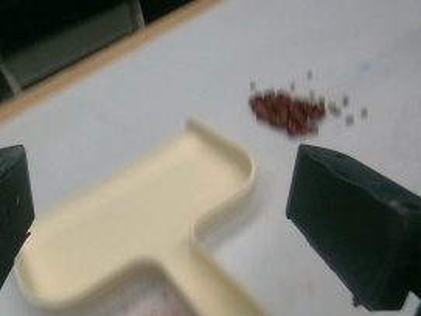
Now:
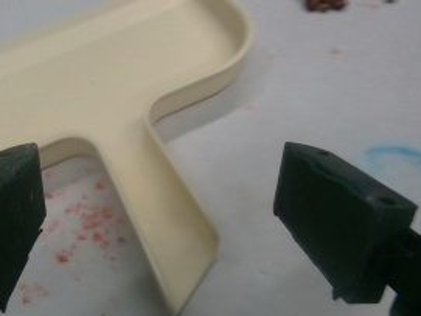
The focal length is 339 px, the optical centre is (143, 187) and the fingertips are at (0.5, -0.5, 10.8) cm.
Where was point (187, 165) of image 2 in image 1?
[230, 267]
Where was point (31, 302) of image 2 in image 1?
out of view
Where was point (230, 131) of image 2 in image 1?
[258, 235]
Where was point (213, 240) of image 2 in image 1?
out of view
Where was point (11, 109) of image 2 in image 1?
[86, 246]
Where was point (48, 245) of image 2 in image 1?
out of view
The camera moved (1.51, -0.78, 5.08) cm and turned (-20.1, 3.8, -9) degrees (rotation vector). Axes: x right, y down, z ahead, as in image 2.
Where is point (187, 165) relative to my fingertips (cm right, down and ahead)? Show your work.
In image 1: (230, 267)
Lens distortion: small
Corrected for the turn = (230, 267) rotated by (20.1, -3.8, 9) degrees = (201, 157)
Shift in x = 201 - 187 = 14 px
Pixels from centre = 201 - 143 = 58 px
Depth = (focal length * move right - pixels from centre * move ahead) / shift = (339 * 1.51 - 58 * 5.08) / 14 = (511.89 - 294.64) / 14 = 217.25 / 14 = 15.5 cm
Right of the camera = (x - centre x) * depth / focal length = (187 - 143) * 15.5 / 339 = 2.0 cm
Down from the camera = (y - centre y) * depth / focal length = (165 - 187) * 15.5 / 339 = -1.0 cm
From the fingertips = (right, down, depth) - fingertips = (2.0, -1.0, 15.5) - (0.5, -0.5, 10.8) = (1.5, -0.5, 4.7) cm
Is that point where the fingertips would close? no
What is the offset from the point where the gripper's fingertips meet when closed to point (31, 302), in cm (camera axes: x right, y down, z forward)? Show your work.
In image 1: out of view, so can't triangulate
Depth by eye ≈ 13.7 cm
Right of the camera = (x - centre x) * depth / focal length = (31 - 143) * 13.7 / 339 = -4.5 cm
Down from the camera = (y - centre y) * depth / focal length = (302 - 187) * 13.7 / 339 = 4.6 cm
From the fingertips = (right, down, depth) - fingertips = (-4.5, 4.6, 13.7) - (0.5, -0.5, 10.8) = (-5.0, 5.1, 2.9) cm
Is that point where the fingertips would close? no
